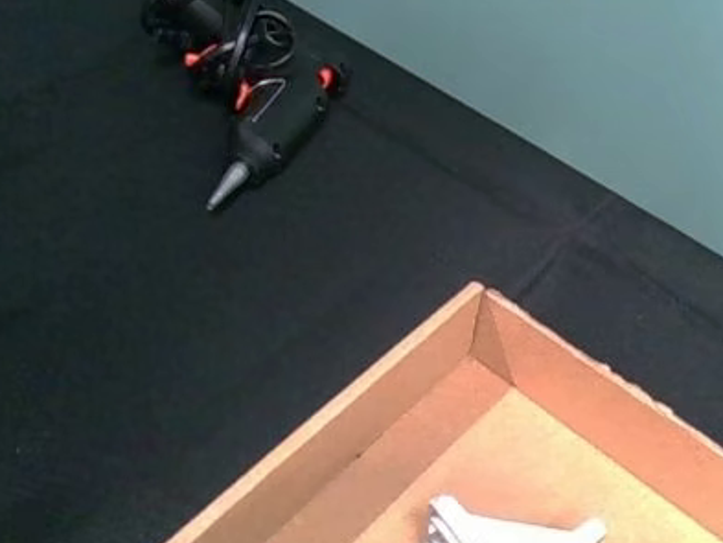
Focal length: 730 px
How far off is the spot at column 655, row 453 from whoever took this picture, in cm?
24.5 cm
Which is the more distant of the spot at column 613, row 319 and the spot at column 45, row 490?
The spot at column 613, row 319
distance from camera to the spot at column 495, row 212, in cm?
35.1 cm
